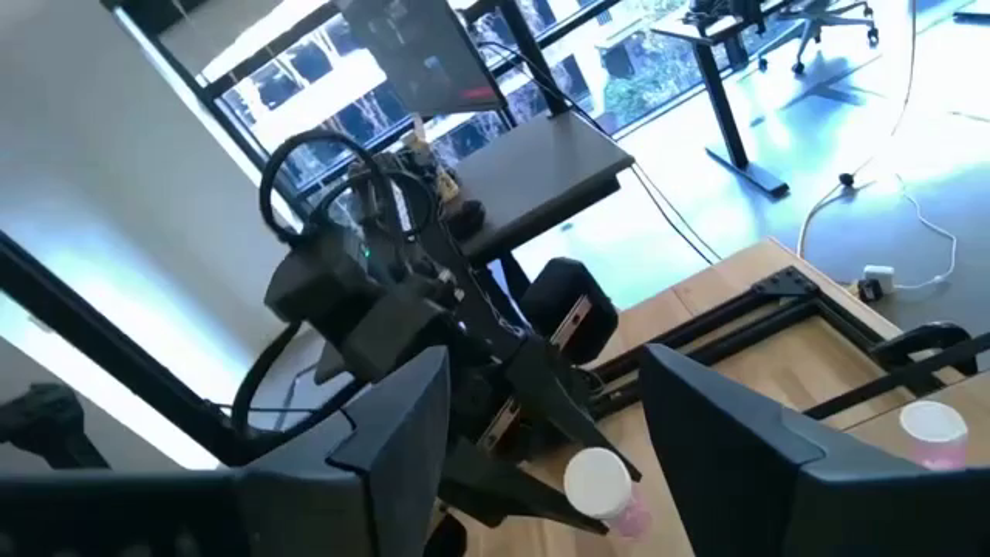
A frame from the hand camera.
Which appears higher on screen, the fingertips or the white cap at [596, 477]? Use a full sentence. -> In the image, the fingertips appear higher than the white cap at [596, 477].
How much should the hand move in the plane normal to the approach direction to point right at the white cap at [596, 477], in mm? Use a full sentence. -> The alignment correction needed for the white cap at [596, 477] in gripper coordinates is 26 mm to the right and 88 mm down.
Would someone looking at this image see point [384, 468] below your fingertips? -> Yes.
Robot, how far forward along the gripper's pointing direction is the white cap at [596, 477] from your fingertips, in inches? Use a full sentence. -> The approach-axis offset between the TCP and the white cap at [596, 477] is 2.5 in.
